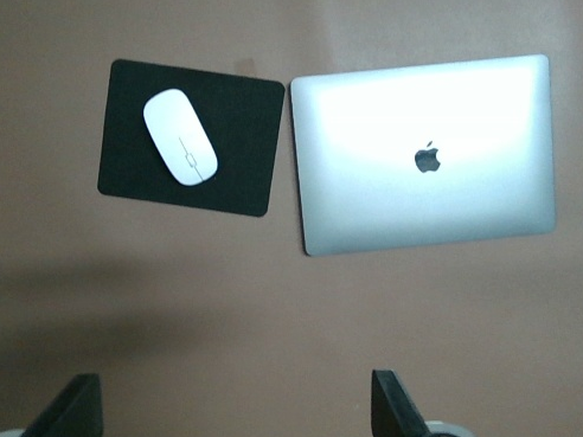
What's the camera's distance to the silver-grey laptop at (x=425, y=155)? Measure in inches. 21.3in or so.
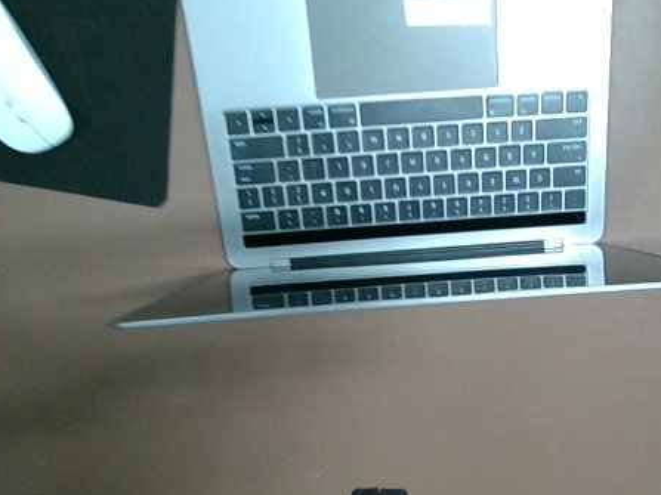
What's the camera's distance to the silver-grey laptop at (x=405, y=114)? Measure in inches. 16.8in or so.
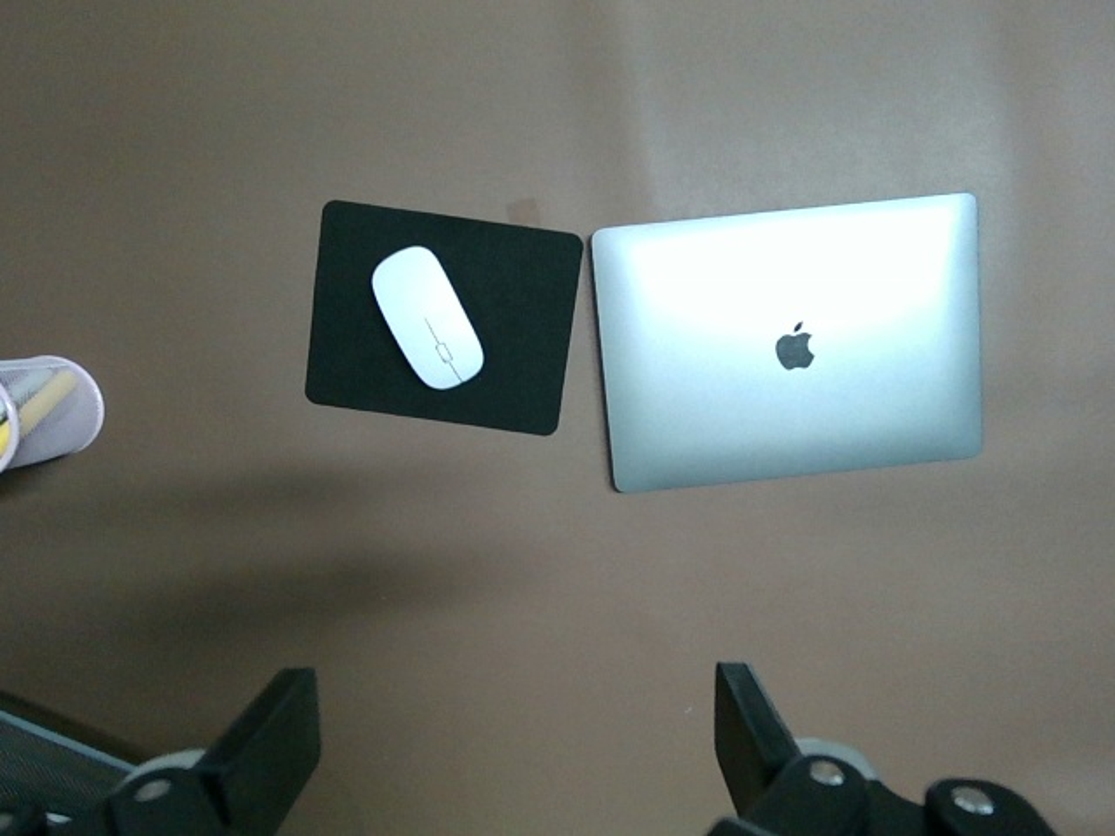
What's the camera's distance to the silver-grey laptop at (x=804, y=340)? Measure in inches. 21.1in or so.
